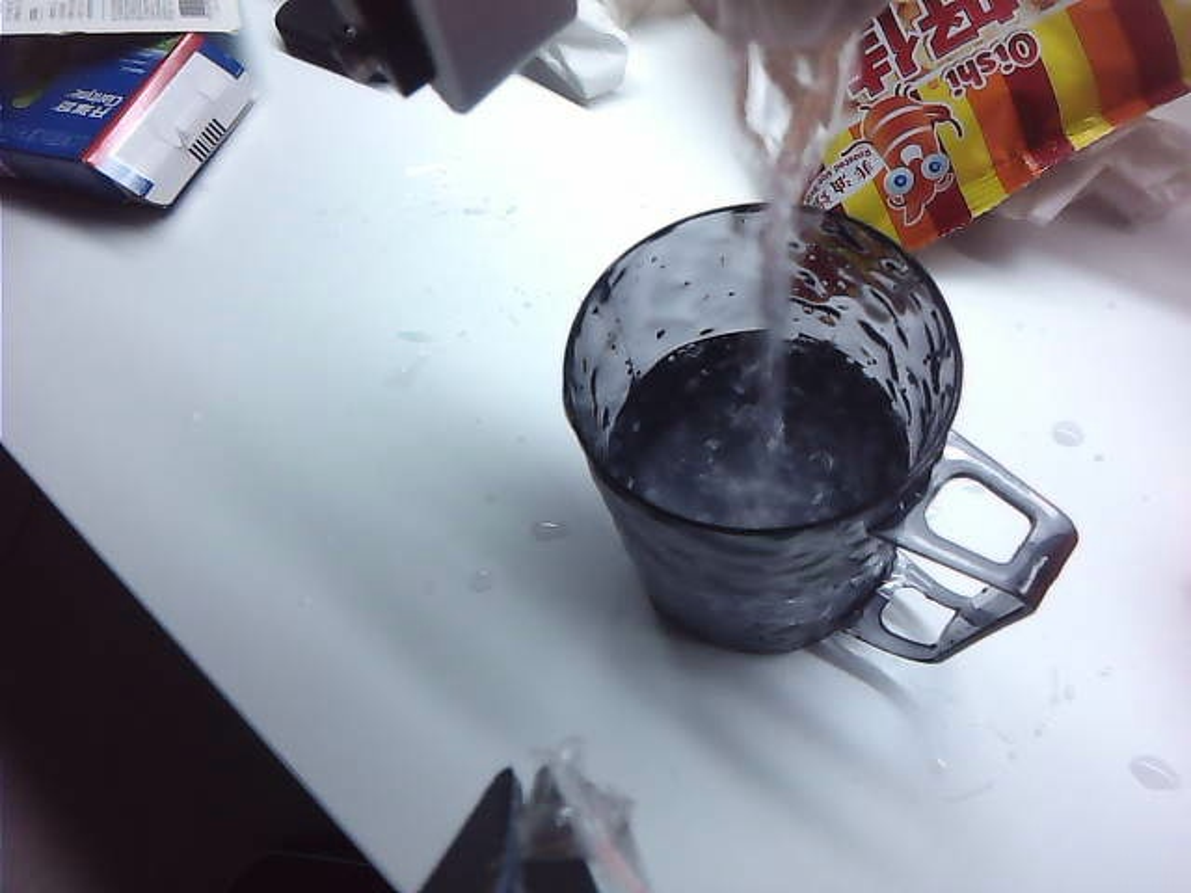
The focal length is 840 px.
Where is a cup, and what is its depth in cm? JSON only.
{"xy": [741, 585], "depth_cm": 18.0}
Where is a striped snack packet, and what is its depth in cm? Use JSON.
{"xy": [974, 93], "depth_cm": 25.6}
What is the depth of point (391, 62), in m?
0.111
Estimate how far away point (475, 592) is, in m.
0.257
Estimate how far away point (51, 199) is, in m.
0.370
